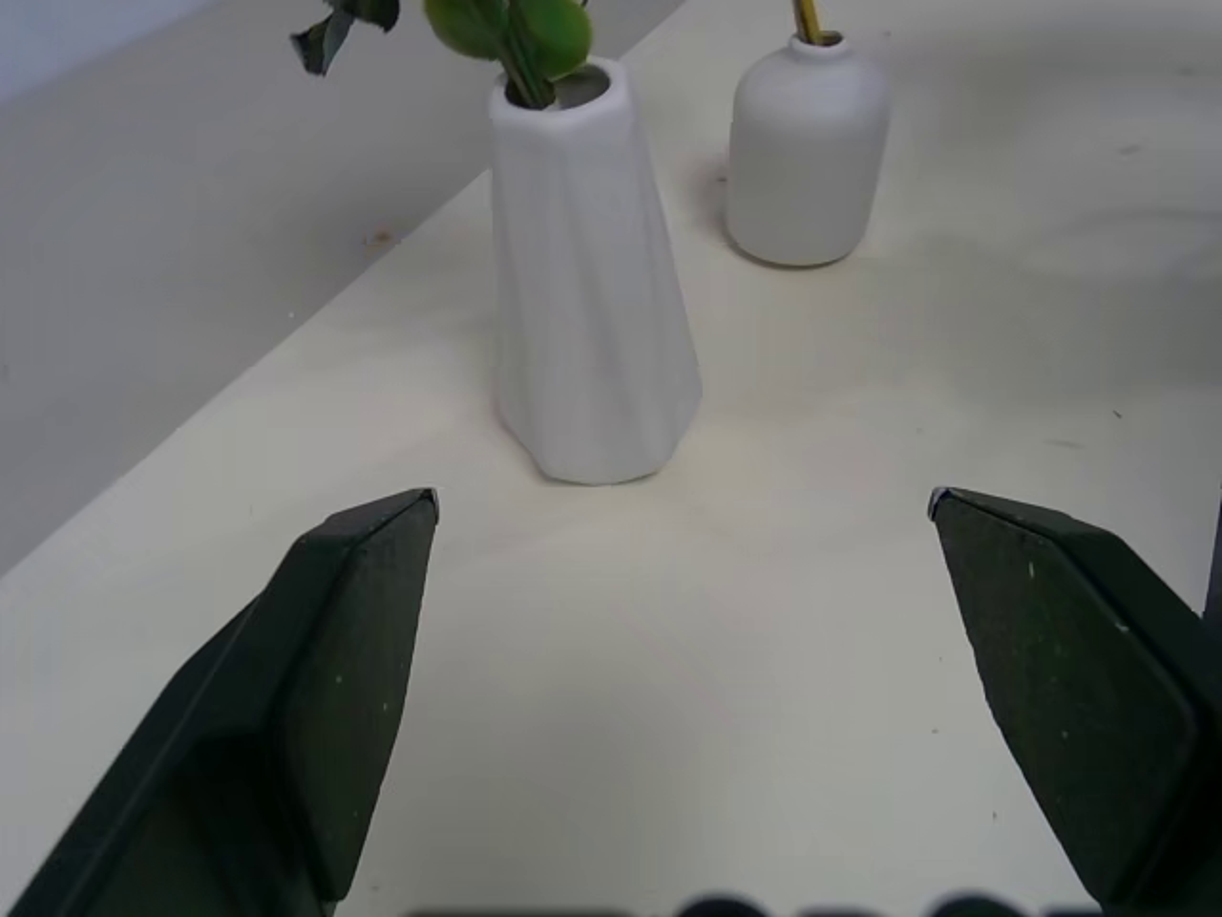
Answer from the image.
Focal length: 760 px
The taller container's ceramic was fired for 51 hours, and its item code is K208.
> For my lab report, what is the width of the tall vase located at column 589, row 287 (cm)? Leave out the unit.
5.7
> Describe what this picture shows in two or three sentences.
Two white vases stand on a pale, slightly marked surface beside a wall; the taller, faceted one holds a plant with round green parts, and the shorter, rounded one has a yellowish stem in it. Two dark gripper fingers reach in from the lower left and right, with nothing held between them.
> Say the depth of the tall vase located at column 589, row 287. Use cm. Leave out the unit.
22.3
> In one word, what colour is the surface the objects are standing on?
White
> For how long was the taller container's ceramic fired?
51 hours
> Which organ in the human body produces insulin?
The pancreas
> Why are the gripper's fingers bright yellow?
They aren't yellow; they're dark, almost black.
